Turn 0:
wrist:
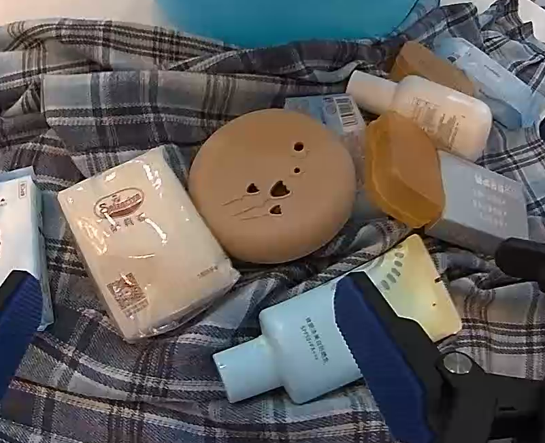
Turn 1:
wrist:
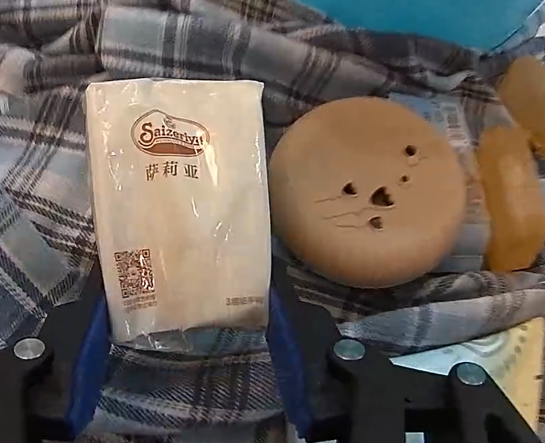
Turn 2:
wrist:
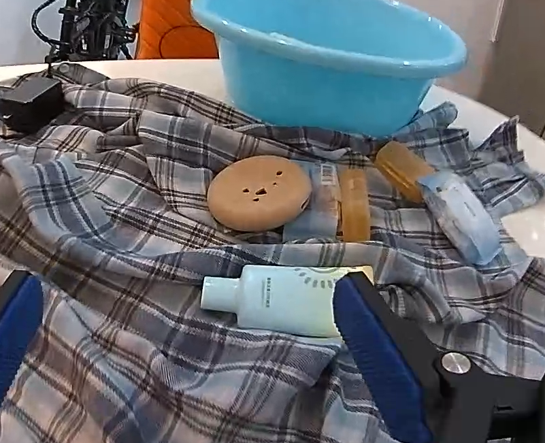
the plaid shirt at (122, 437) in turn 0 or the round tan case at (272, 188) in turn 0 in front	The plaid shirt
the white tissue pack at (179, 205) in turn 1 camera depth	11 centimetres
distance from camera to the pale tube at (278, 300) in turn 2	25 centimetres
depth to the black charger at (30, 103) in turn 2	35 centimetres
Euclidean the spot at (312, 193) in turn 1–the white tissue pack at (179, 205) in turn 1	6 centimetres
